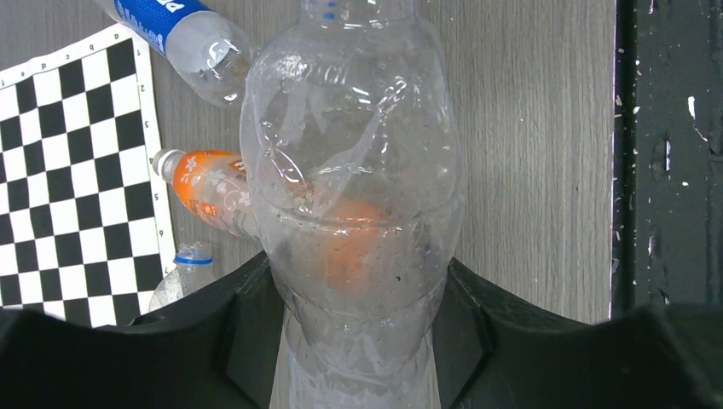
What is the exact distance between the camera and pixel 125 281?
38.3 cm

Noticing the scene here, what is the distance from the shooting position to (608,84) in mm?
245

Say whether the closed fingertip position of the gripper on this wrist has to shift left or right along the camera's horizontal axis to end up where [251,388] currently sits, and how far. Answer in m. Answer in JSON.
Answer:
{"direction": "left", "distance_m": 0.026}

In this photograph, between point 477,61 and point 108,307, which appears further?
point 108,307

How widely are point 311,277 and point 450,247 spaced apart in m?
0.216

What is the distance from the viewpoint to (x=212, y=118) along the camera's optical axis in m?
0.344

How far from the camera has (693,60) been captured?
23.0 cm

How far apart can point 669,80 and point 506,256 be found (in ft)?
0.504

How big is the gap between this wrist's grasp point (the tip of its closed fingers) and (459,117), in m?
0.171

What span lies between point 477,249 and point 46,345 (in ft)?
0.871

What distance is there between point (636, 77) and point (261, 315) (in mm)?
275

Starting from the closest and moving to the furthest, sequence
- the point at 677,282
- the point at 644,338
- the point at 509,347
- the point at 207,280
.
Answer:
the point at 644,338 < the point at 509,347 < the point at 677,282 < the point at 207,280

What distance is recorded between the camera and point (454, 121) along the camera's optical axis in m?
0.275

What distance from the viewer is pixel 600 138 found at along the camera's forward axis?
24.8 cm

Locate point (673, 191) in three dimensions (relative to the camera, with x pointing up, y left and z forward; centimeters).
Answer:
(0.9, -20.1, 23.5)

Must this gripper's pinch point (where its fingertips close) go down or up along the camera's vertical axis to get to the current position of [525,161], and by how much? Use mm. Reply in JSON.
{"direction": "up", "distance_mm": 50}

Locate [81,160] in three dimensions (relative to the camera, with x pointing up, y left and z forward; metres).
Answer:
(0.049, 0.306, 0.399)

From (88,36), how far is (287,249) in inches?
17.88

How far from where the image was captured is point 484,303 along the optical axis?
84mm

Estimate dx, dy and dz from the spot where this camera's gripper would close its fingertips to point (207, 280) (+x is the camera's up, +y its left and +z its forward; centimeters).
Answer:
(-4.8, 13.2, 17.4)

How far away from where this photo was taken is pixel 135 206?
0.376 meters

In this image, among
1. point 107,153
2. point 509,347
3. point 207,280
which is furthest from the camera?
point 107,153

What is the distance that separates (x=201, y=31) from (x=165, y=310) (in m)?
0.261

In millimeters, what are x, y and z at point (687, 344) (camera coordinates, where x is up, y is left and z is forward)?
(-13, -29, 33)

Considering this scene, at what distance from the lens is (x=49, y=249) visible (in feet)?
1.369

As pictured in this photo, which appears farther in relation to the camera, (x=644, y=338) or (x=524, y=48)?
(x=524, y=48)

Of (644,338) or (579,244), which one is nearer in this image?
(644,338)
